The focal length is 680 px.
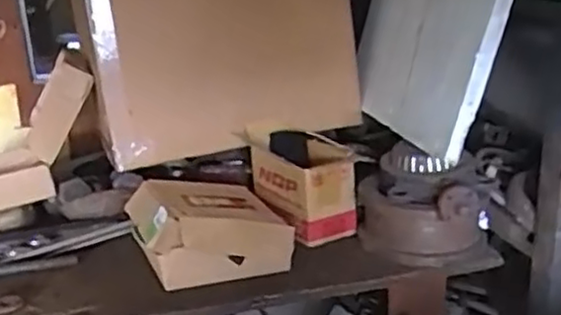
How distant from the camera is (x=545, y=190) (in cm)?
113.7

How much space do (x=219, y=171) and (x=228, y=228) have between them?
429 millimetres

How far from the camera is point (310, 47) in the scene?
1.581 metres

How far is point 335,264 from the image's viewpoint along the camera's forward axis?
121.8 centimetres

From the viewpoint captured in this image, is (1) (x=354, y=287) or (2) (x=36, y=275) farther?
(2) (x=36, y=275)

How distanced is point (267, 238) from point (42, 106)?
0.755m

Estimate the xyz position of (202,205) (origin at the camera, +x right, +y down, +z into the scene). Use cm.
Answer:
(-13.4, 8.3, 117.5)

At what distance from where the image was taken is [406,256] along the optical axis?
1.171 meters

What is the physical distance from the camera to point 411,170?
1.201 meters

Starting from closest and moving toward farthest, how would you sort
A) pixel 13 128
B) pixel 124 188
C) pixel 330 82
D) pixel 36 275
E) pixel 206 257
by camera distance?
pixel 206 257 < pixel 36 275 < pixel 124 188 < pixel 330 82 < pixel 13 128

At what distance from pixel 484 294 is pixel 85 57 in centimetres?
101.4

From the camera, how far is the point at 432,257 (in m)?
1.153

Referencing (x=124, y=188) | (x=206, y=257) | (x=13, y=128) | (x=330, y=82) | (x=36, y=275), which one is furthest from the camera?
(x=13, y=128)

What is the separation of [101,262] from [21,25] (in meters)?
0.985

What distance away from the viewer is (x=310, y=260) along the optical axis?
4.070 ft

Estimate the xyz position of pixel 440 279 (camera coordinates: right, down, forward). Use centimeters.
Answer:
(28.5, 21.9, 122.7)

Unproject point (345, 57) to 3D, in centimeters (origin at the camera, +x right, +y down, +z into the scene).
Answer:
(14.3, -22.0, 151.0)

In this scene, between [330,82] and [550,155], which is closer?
[550,155]

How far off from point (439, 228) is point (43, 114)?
93.6 cm

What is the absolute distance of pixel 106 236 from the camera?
128.5 centimetres

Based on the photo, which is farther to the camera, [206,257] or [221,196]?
[221,196]

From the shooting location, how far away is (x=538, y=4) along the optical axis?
1.115 meters
